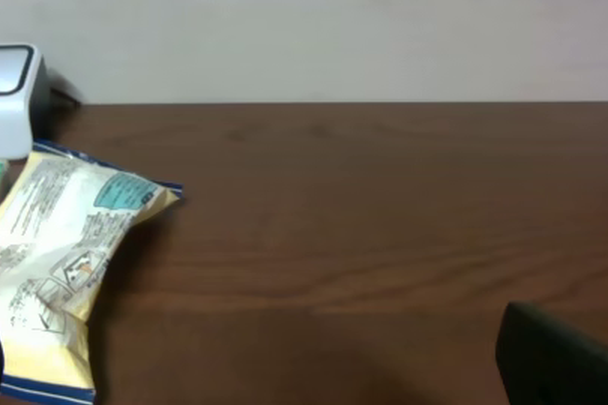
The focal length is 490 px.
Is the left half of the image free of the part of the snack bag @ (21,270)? No
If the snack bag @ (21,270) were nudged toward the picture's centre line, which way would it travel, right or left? Right
